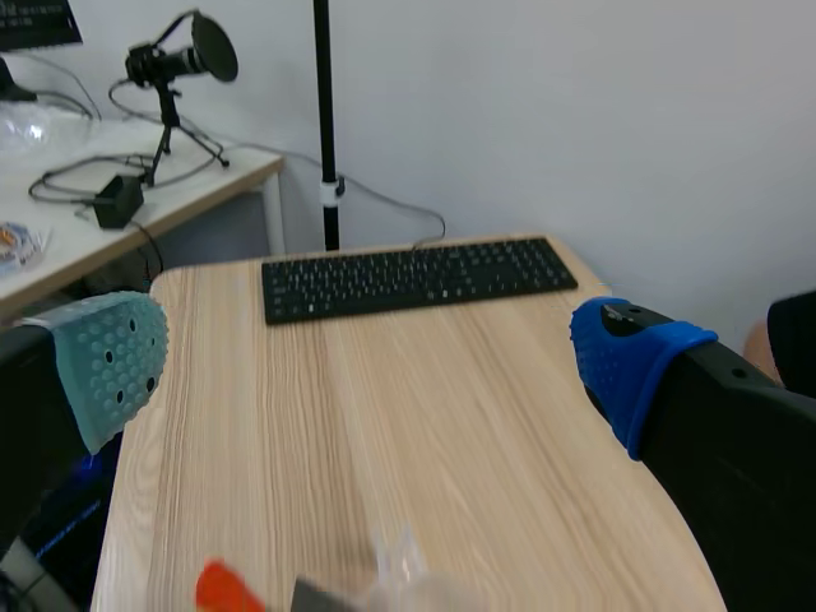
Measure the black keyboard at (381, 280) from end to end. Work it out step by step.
Actual size ≈ 40.3 cm
Endpoints: (264, 294), (559, 260)
Size in pixels = √((559 − 264)² + (294 − 260)²) = 297 px
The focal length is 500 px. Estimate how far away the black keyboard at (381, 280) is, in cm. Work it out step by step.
Depth = focal length × actual size / size in pixels = 500 × 40.3 / 297 = 67.8 cm
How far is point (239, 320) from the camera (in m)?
0.589
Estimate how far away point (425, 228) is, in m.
0.890
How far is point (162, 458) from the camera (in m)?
0.439
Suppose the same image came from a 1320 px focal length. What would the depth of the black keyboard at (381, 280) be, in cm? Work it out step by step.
Depth = focal length × actual size / size in pixels = 1320 × 40.3 / 297 = 179.1 cm
